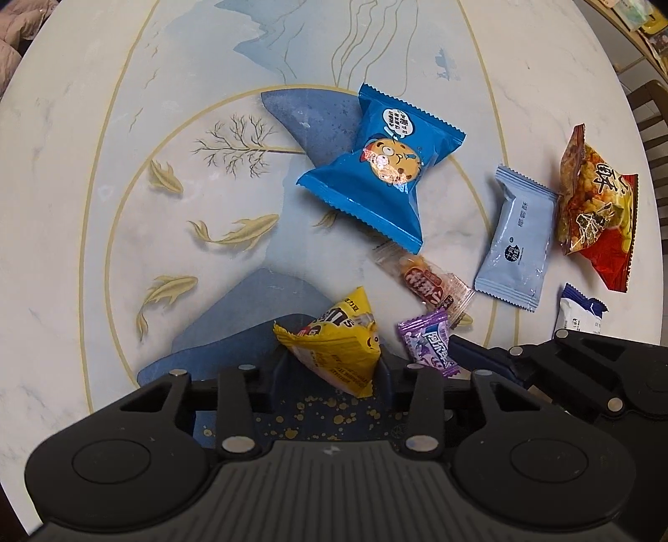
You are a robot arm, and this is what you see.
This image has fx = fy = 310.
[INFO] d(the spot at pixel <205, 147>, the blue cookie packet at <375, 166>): 4.1 inches
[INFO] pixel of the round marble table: <84, 166>
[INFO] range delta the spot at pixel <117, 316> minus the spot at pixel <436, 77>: -1.4 inches
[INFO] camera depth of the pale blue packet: 6.8 inches
